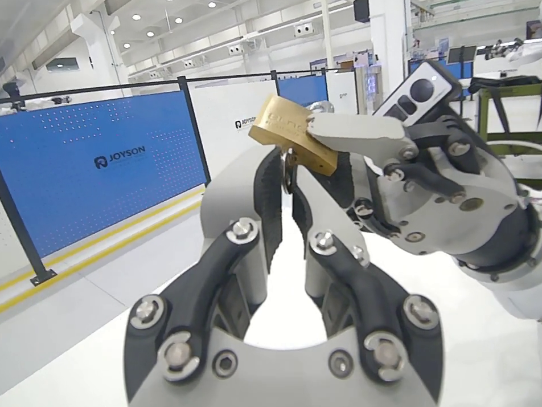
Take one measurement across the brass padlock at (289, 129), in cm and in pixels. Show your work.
Actual size ≈ 4.3 cm
Endpoints: (259, 113), (336, 154)
Size in the image = sqrt((336 - 259)^2 + (154 - 113)^2) = 87 px
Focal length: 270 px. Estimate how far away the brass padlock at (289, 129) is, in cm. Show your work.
Depth = focal length * actual size / size in the image = 270 * 4.3 / 87 = 13.3 cm
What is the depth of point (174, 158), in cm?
240.4
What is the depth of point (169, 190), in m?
2.384
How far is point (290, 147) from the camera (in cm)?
13.1
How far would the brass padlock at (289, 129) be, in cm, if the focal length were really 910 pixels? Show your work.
Depth = focal length * actual size / size in the image = 910 * 4.3 / 87 = 45.0 cm
